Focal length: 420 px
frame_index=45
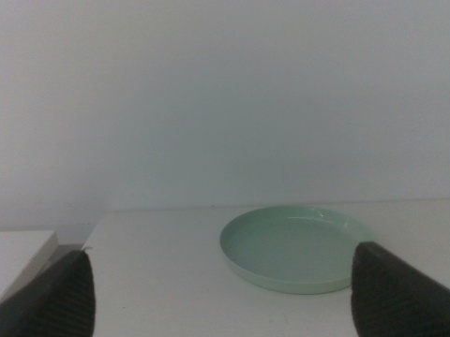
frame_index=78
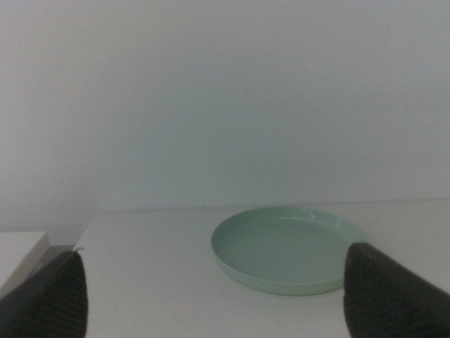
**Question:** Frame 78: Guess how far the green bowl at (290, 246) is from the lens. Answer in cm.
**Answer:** 53 centimeters.

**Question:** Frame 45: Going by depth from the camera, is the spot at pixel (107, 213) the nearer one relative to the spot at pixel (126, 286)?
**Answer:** Nope.

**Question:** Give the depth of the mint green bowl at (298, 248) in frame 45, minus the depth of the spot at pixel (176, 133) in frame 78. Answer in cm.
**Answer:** -10 centimeters.

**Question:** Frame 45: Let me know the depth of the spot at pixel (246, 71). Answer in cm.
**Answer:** 59 centimeters.

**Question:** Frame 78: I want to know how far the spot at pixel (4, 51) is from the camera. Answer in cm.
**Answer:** 57 centimeters.

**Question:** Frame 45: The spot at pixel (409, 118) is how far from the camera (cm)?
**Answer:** 61 centimeters.

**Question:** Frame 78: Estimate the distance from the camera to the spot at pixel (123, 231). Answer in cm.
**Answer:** 59 centimeters.

